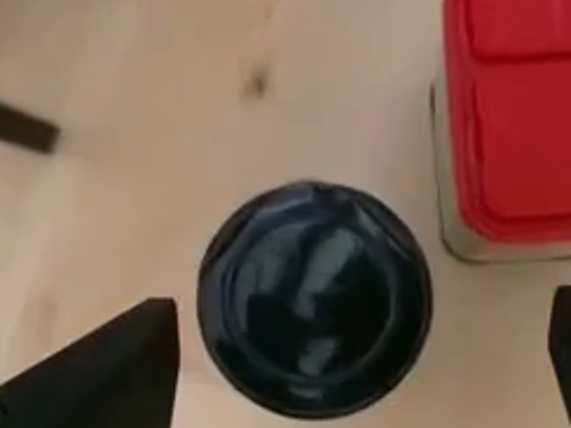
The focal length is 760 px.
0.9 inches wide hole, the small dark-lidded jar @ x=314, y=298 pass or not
Nope
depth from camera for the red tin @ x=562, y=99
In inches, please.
6.3 inches
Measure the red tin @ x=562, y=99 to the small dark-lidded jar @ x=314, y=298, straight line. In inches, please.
2.8 inches
